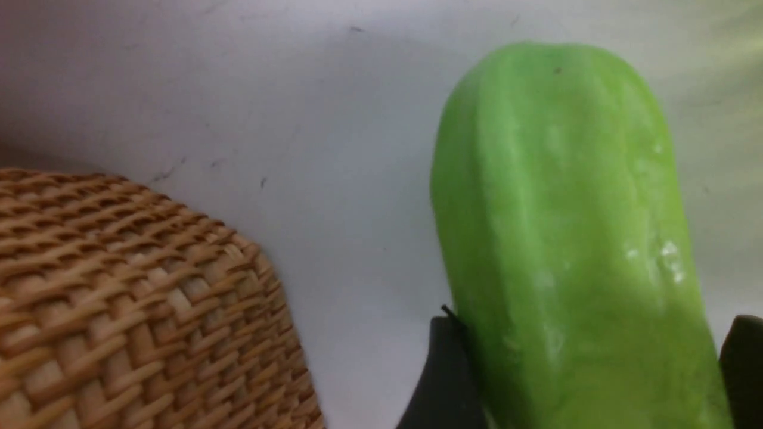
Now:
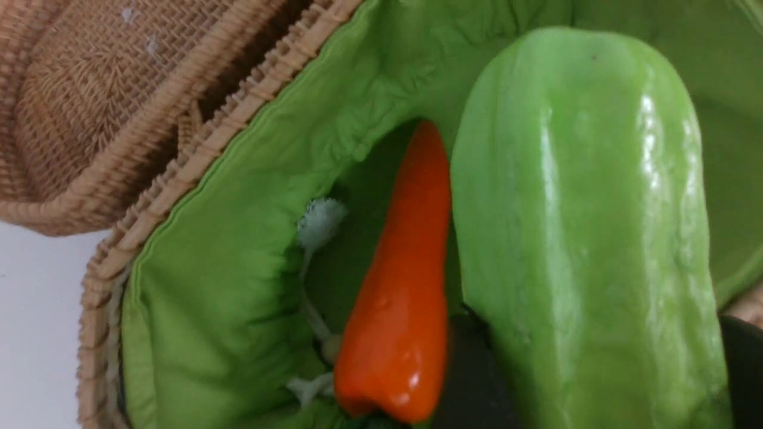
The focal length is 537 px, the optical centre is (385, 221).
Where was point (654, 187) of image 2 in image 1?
moved
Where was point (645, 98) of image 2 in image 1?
moved
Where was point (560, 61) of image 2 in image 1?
moved
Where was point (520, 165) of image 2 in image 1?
moved
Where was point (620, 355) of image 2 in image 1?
moved
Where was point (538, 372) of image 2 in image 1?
moved
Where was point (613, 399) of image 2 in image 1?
moved
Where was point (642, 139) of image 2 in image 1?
moved
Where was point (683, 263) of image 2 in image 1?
moved
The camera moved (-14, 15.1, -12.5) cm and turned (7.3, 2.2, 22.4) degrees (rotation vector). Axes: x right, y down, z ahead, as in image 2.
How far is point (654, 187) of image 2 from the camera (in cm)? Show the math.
Same point in image 1: it moved, so can't triangulate
Depth by eye ≈ 8.8 cm
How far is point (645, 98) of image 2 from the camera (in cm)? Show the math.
Same point in image 1: it moved, so can't triangulate
Depth by eye ≈ 8.8 cm
